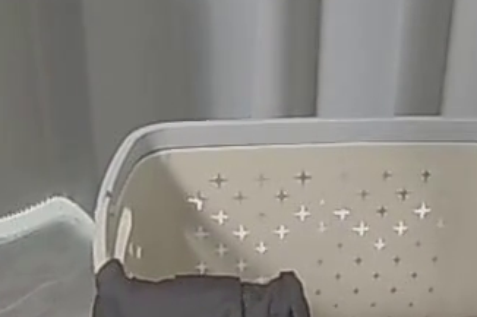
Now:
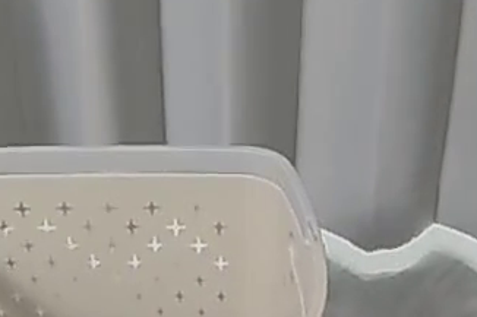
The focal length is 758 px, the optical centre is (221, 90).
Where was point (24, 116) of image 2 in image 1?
[176, 100]
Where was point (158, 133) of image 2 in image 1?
[310, 116]
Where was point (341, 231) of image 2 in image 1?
out of view
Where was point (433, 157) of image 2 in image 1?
out of view
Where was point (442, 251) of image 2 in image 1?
out of view
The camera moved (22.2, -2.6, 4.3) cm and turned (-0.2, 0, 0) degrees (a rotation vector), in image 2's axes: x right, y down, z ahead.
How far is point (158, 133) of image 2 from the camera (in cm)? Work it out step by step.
In image 1: (310, 116)
Lens distortion: small
Corrected for the turn = (310, 116) rotated by (0.2, 0, 0) degrees = (310, 113)
Parallax in x = 310 - 158 = 152 px
Pixels from centre = 310 - 221 = 89 px
Depth = (focal length * move right - pixels from centre * move ahead) / parallax = (758 * 22.2 - 89 * 4.3) / 152 = (16827.6 - 382.7) / 152 = 16444.9 / 152 = 108.2 cm
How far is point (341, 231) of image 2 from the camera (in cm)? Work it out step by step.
In image 1: out of view, so can't triangulate
Depth: about 108.8 cm
